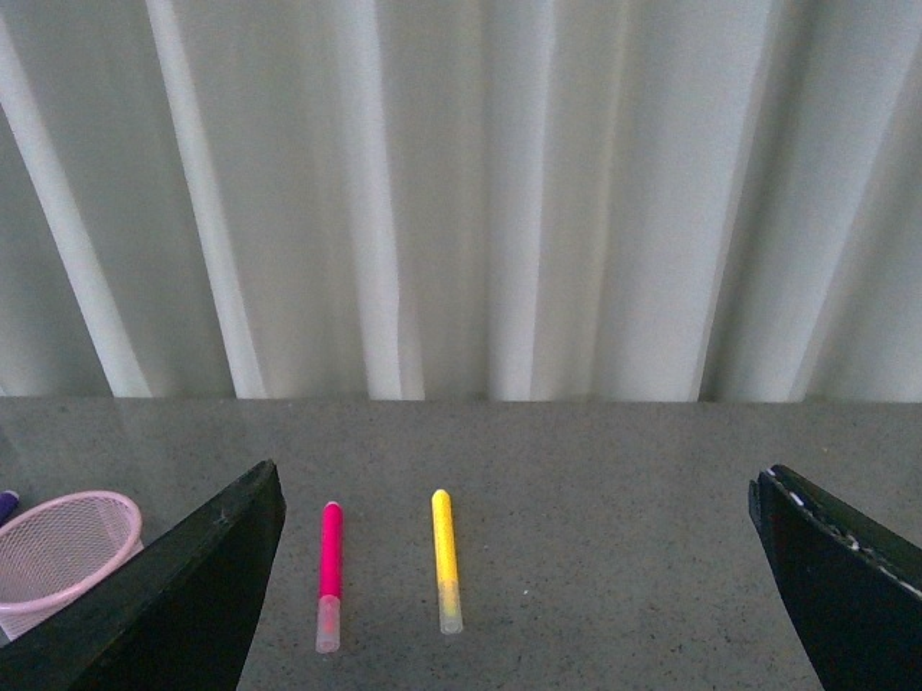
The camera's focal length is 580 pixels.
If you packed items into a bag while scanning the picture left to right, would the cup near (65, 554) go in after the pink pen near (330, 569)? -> No
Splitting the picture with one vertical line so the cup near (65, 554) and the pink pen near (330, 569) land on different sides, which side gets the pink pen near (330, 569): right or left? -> Right
